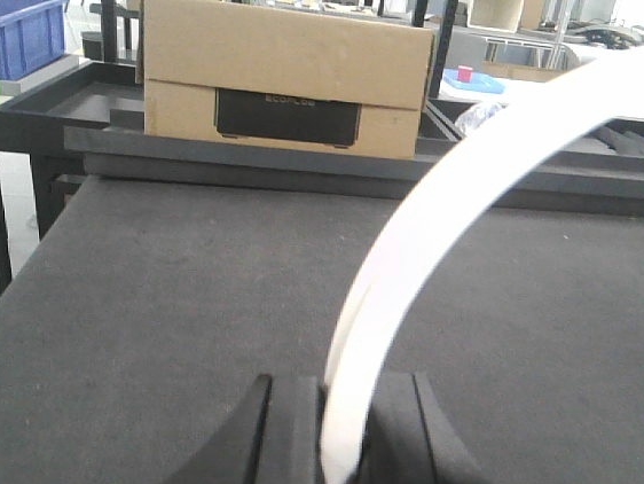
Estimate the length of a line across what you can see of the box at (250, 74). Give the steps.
True size: about 44.8 cm
Edge pixels: (143, 63), (424, 92)
Apparent size = sqrt((424 - 143)^2 + (92 - 63)^2) = 282 px
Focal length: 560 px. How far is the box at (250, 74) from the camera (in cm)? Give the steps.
Distance from the camera = focal length * true size / apparent size = 560 * 44.8 / 282 = 89.0 cm
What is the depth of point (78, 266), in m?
0.692
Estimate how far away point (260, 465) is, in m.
0.082
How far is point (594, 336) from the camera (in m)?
0.703
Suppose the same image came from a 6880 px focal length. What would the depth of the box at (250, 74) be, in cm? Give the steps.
Distance from the camera = focal length * true size / apparent size = 6880 * 44.8 / 282 = 1093.0 cm
